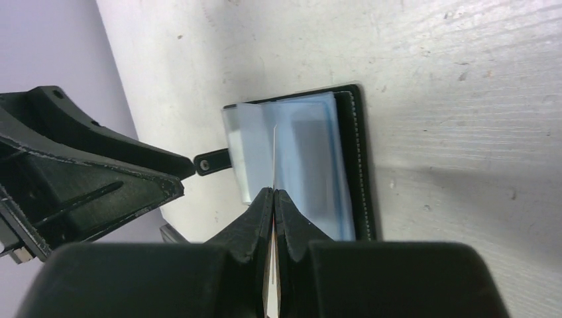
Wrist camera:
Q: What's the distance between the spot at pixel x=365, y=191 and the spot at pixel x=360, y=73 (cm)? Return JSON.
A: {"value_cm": 6.7}
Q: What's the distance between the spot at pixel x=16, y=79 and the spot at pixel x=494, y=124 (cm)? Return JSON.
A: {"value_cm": 77.5}
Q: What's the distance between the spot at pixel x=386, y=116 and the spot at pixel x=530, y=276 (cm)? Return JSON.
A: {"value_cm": 9.2}
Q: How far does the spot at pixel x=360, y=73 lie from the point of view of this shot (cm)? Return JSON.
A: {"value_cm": 15.4}
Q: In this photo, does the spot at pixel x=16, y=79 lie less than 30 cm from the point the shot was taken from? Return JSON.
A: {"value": false}
